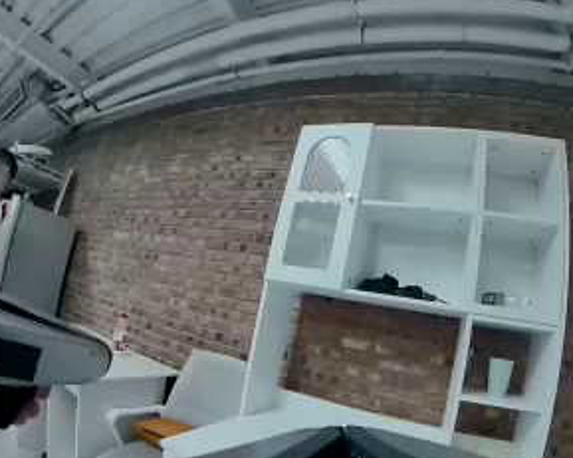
- Tell me how far into the scene the spot at column 353, row 270 sits, measured from the camera.
- roughly 106 centimetres
- The spot at column 100, row 252 is how far from the camera?
- roughly 224 centimetres
- What's the distance to the spot at column 282, row 351 from the camera position?
- roughly 122 centimetres
- depth of the spot at column 187, row 197 relative to the spot at column 308, row 177, how much more
- roughly 78 centimetres
- Estimate depth: the spot at column 544, row 70.
- roughly 124 centimetres
- Give an estimate of the distance between the spot at column 187, row 197 and the spot at column 179, row 40.
- roughly 127 centimetres
